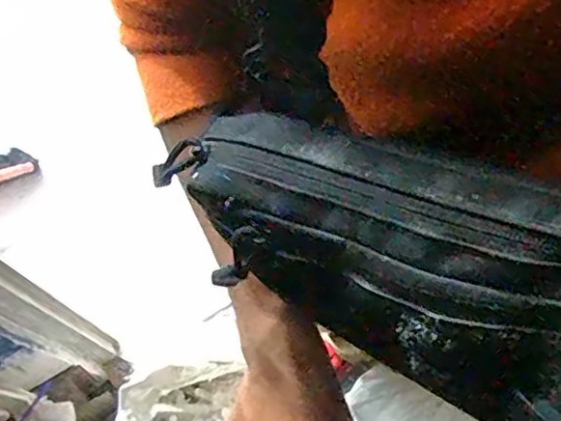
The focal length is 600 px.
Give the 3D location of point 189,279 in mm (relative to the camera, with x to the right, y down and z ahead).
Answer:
(-239, 184, 1620)

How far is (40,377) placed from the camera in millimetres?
988

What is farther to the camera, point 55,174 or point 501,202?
point 55,174

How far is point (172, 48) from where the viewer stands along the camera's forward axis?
1.118 ft

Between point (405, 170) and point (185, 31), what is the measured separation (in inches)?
6.43

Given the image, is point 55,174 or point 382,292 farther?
point 55,174

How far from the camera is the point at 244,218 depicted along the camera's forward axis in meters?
0.250

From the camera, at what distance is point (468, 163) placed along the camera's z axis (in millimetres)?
213

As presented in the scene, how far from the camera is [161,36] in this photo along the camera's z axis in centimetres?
33.6

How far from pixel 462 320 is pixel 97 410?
3.173 ft

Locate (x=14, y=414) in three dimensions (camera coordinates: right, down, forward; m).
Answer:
(-0.362, 0.279, 0.839)

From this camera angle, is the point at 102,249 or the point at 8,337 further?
the point at 102,249

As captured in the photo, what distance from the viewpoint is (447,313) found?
22.6 cm

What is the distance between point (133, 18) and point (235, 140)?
0.416ft

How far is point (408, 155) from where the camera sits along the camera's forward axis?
0.730 feet

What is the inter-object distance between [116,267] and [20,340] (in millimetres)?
696

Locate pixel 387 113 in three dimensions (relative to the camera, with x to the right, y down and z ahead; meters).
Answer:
(0.040, -0.036, 0.223)

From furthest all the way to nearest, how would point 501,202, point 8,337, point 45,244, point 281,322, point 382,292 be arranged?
point 45,244 → point 8,337 → point 281,322 → point 382,292 → point 501,202

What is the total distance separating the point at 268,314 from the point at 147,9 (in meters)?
0.181

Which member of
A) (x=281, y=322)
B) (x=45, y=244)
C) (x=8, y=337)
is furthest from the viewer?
(x=45, y=244)

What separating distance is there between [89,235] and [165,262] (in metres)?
0.200

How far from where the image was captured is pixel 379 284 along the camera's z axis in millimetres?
236

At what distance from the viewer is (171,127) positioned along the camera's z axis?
356mm
